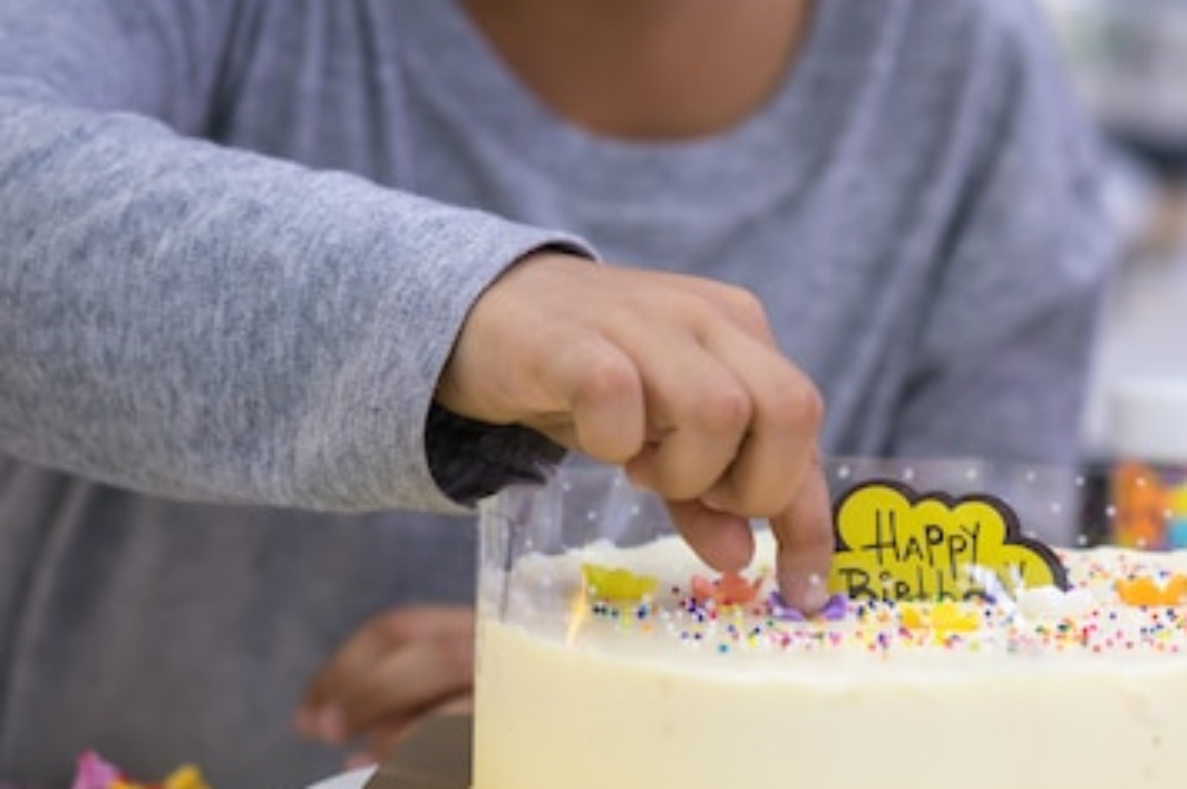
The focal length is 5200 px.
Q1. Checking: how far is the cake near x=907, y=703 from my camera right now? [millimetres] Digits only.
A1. 1125

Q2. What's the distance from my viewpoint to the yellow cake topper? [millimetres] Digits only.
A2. 1207

